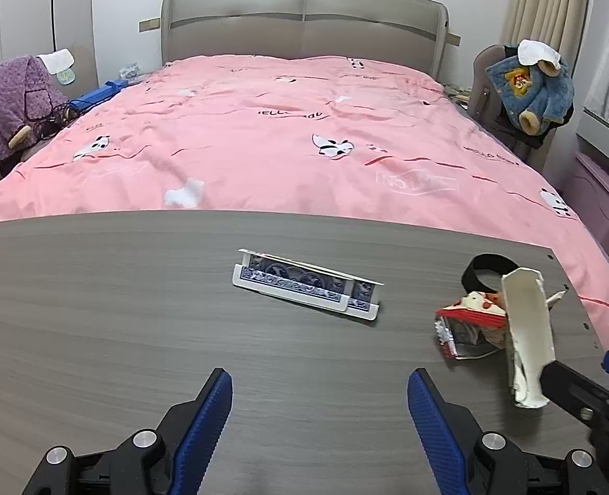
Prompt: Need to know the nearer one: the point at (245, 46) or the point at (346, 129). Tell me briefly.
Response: Going with the point at (346, 129).

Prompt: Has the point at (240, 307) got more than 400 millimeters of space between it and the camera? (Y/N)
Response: N

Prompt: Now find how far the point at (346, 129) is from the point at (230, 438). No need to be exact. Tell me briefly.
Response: 655 millimeters or so.

